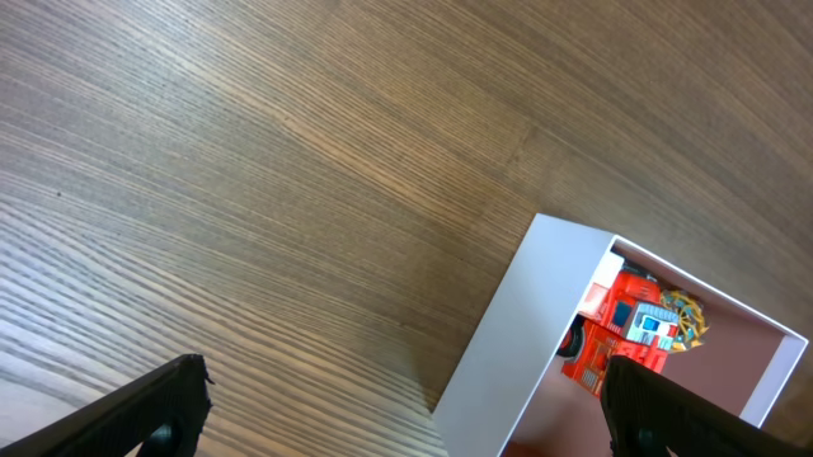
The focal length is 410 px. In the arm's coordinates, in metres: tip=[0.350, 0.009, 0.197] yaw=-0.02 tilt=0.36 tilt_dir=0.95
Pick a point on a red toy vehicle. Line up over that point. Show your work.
Red toy vehicle: at (630, 329)
Spot straight below the gripper: (345, 230)
Error right in the image: about 0.192 m
Error up in the image: about -0.065 m
Image right, in the arm's axes = (cos(yaw), sin(yaw)) = (cos(-0.02), sin(-0.02)) = (1.000, -0.020)
Image up, in the arm's axes = (-sin(yaw), cos(yaw)) = (0.020, 1.000)
Move = error right * image right + error up * image up = 0.192 * (1.000, -0.020) + (-0.065) * (0.020, 1.000) = (0.191, -0.069) m
Target = tip + move = (0.350, 0.009) + (0.191, -0.069) = (0.541, -0.060) m
Length of the move = sqrt(0.191^2 + (-0.069)^2) = 0.203 m
Already lined up (within 0.02 m)? 0.203 >= 0.02, so no
